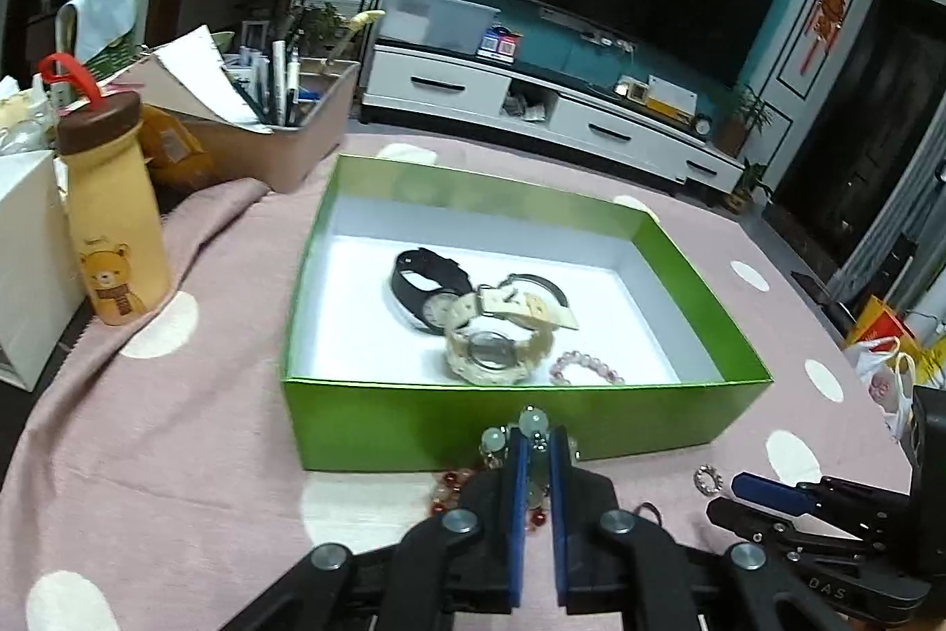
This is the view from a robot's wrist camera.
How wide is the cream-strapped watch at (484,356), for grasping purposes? approx. 6.6cm
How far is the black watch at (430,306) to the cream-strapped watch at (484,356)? approx. 4.7cm
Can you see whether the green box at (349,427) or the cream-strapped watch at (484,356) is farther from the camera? the cream-strapped watch
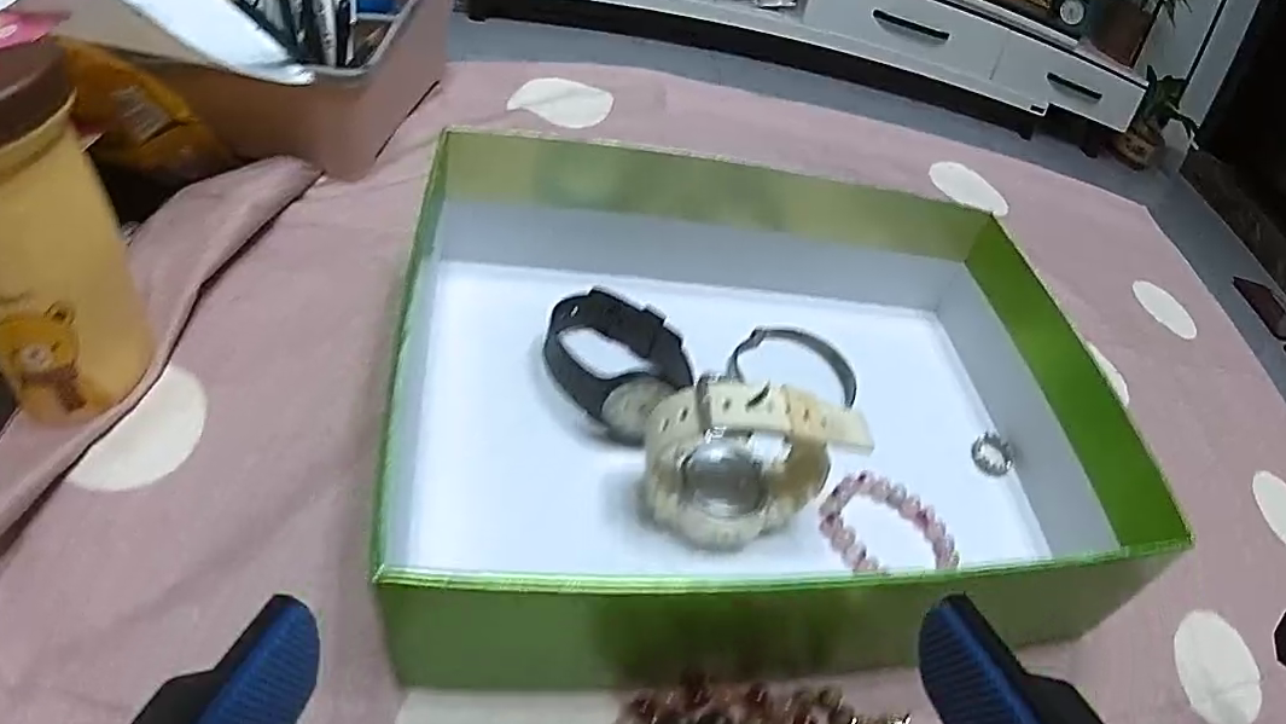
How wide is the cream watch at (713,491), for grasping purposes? approx. 6.9cm
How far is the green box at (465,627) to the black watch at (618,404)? approx. 11.7cm
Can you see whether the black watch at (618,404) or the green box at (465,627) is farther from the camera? the black watch
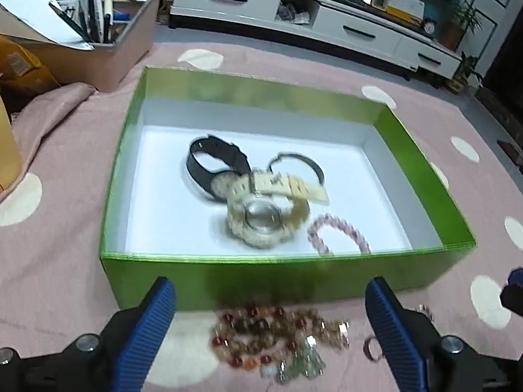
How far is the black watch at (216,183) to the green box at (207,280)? approx. 10.6cm
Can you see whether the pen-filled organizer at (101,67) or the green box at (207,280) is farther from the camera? the pen-filled organizer
